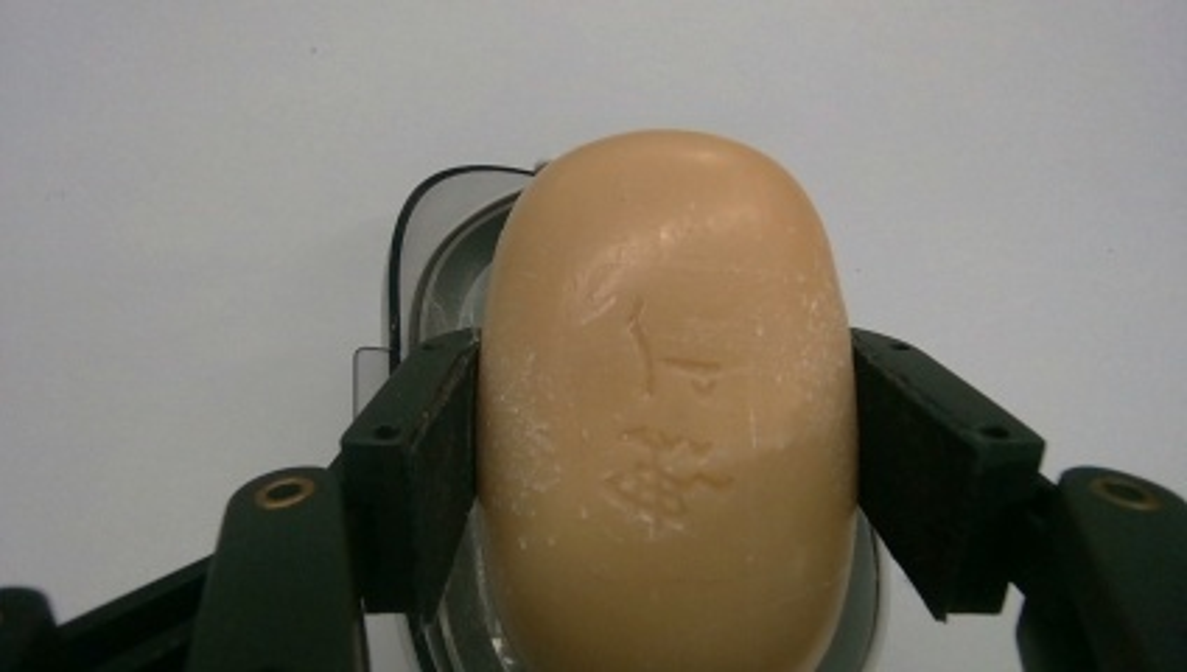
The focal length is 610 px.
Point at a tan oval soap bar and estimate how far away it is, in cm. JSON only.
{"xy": [670, 413], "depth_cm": 7.7}
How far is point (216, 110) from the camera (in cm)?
22.0
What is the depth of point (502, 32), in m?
0.24
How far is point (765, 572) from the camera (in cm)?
7.5
